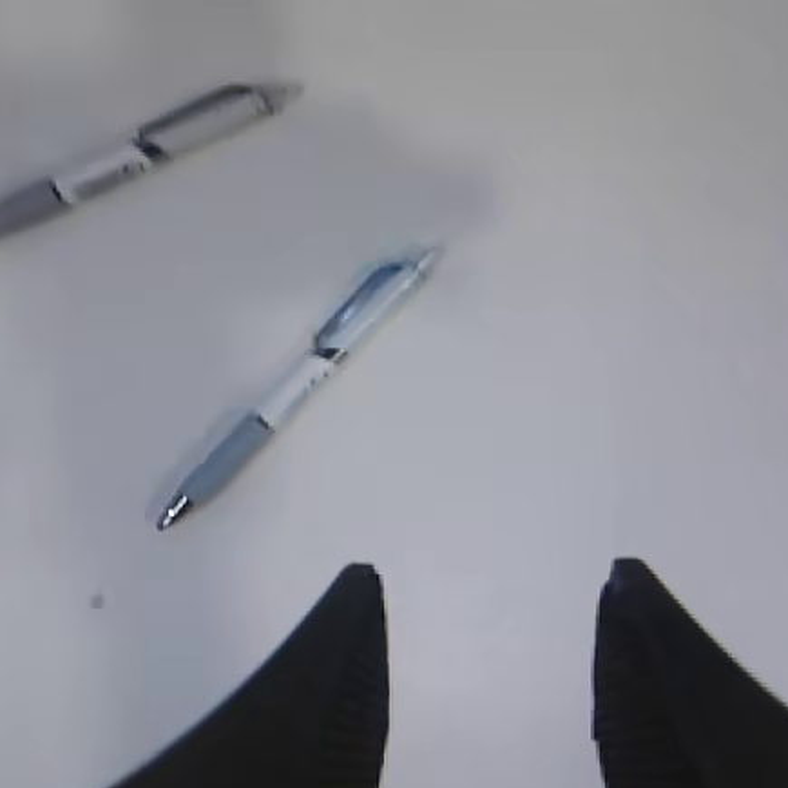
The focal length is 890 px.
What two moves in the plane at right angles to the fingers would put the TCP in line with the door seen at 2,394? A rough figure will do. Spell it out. no door in view
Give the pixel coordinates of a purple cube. not in frame
